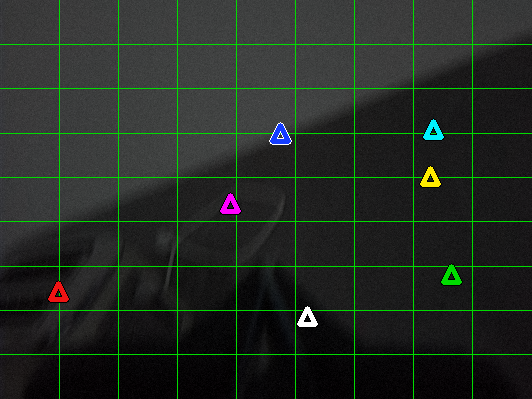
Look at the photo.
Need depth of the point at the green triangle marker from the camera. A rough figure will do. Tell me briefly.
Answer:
About 42 cm.
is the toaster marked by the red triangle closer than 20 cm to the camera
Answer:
No
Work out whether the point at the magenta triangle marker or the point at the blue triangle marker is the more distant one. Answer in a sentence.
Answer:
The point at the blue triangle marker is more distant.
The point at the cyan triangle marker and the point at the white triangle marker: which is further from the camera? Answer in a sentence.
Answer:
The point at the cyan triangle marker is more distant.
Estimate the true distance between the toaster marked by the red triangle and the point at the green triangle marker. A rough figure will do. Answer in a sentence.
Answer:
It comes to 43 cm.
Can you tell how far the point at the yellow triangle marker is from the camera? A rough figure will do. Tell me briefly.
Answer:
Looks like 55 cm.
